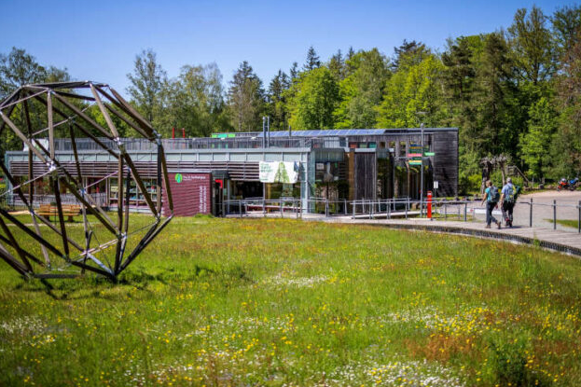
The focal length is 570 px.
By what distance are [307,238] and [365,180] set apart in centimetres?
1834

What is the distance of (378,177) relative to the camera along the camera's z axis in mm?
42245

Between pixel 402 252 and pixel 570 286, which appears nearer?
pixel 570 286

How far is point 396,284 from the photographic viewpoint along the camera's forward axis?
45.0 ft

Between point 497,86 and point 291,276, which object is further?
point 497,86

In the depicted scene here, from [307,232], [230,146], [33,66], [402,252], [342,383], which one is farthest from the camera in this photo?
[33,66]

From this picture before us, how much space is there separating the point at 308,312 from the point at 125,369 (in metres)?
4.04

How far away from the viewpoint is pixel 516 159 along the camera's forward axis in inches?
2929

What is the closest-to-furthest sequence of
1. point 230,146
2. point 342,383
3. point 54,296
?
point 342,383
point 54,296
point 230,146

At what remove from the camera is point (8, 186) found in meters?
46.4

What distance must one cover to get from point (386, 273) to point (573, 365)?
6.77m

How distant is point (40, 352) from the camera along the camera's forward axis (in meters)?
9.03

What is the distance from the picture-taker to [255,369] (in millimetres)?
8359

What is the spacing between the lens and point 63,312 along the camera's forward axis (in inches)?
450

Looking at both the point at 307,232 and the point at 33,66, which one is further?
the point at 33,66

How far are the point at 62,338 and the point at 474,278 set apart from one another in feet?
32.5

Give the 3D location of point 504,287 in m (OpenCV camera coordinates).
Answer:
(5.01, 2.21, 13.42)

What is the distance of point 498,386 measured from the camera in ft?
25.9

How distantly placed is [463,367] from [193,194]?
29.4 m

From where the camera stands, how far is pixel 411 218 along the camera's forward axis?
32770 millimetres

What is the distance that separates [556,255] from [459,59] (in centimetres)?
5813

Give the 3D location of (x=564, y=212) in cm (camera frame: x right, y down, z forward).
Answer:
(1620, 110, 3382)

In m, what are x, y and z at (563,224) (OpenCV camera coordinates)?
(12.44, 1.40, 26.07)
